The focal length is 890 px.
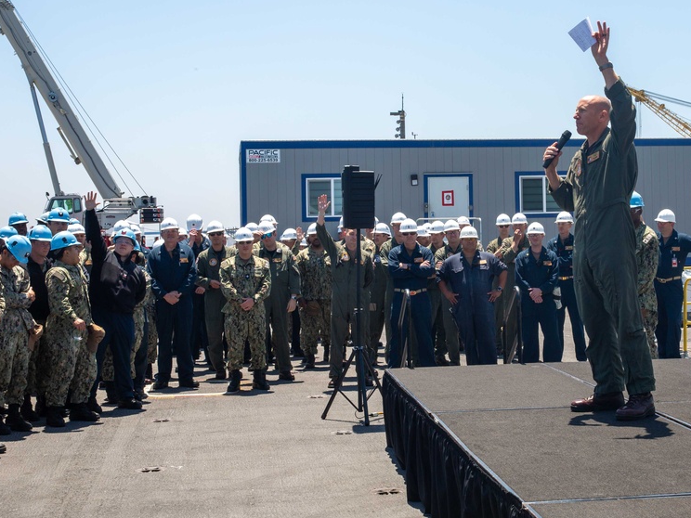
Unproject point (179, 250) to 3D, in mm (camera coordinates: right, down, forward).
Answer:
(-2125, -113, 11350)

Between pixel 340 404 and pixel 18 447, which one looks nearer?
pixel 18 447

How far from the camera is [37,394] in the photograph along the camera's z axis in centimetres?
908

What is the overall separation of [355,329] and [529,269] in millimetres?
2915

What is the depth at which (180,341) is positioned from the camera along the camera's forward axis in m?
11.2

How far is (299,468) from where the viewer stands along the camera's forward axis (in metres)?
6.88

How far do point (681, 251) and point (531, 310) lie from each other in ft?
6.36

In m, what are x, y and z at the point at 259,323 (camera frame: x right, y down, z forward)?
(-1.02, 0.77, 10.57)

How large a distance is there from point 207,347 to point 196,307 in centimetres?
60

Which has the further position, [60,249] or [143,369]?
[143,369]

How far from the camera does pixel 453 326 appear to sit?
10.5 metres

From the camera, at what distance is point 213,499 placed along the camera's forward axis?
20.0ft

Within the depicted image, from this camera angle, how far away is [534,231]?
11.1 m

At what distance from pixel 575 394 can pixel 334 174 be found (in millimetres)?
16122

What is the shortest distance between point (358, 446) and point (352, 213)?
2190 millimetres

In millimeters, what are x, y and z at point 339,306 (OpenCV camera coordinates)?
(-72, 568, 10525)

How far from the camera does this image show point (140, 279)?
31.3 ft

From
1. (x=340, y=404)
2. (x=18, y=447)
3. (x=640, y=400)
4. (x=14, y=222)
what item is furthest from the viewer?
(x=14, y=222)

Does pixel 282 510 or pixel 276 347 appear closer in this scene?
pixel 282 510

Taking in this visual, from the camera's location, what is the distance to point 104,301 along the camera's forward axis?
9.34 metres

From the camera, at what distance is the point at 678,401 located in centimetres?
576

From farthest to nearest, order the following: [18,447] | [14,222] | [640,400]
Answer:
[14,222], [18,447], [640,400]

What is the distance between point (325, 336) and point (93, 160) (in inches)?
657
